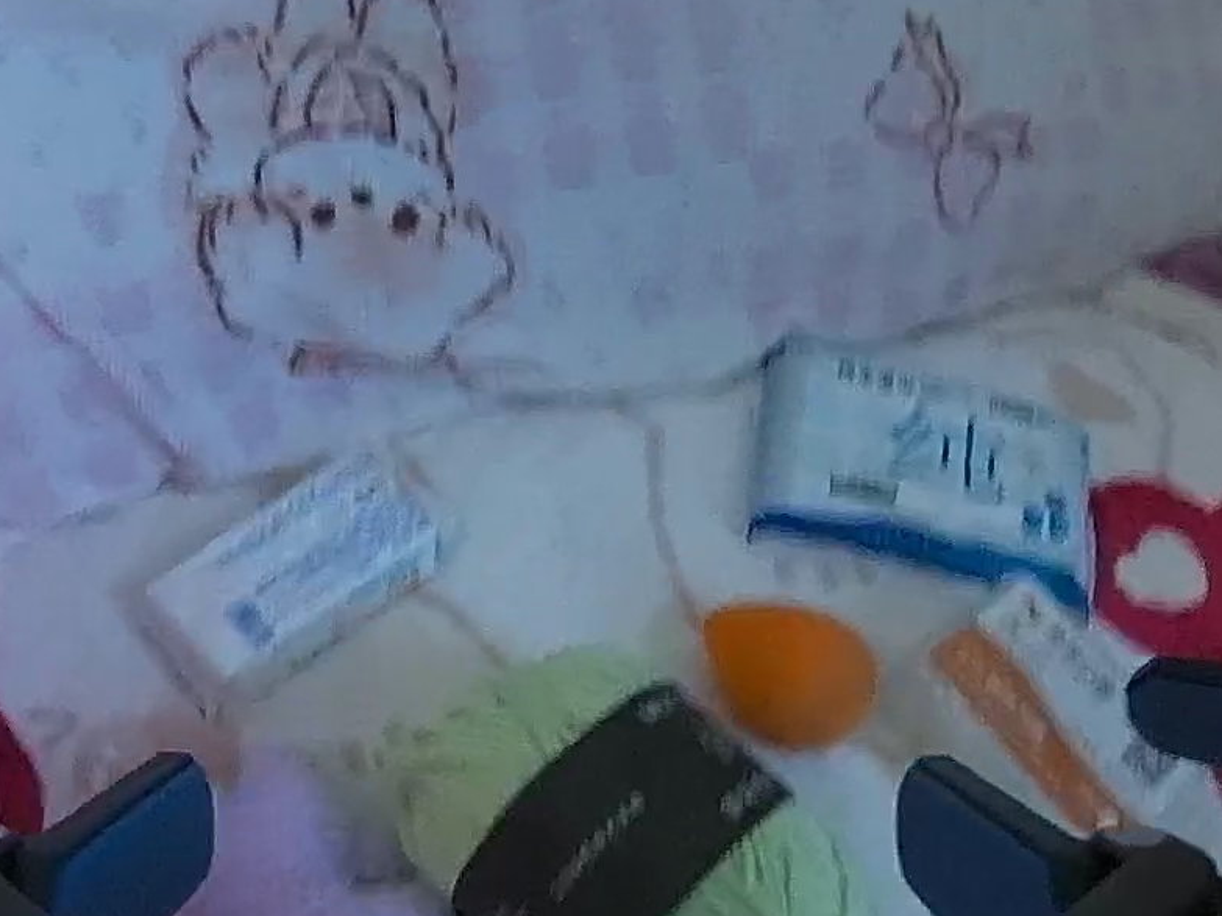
Between the small white box at (306, 589) and the blue-white tissue pack at (923, 487), which one is actually smaller?
Answer:
the small white box
quick one: in the image, would the orange ball at (790, 674) go down or up to get to the pink checked pillow at (532, 3)?
Answer:
up
Compared with the small white box at (306, 589), which side is the orange ball at (790, 674) on in the image, left or right?
Answer:
right
Pretend the robot grabs the orange-white box at (1047, 706) and brings it to the pink checked pillow at (532, 3). Does the gripper carry it left or right in the frame?
Answer:
left
Toward the small white box at (306, 589): must the blue-white tissue pack at (923, 487) shift left or right in the frame?
Answer:
left
Up or down in the image: which way must the pink checked pillow at (532, 3) move to reach the blue-white tissue pack at (923, 487)?
Answer:
down
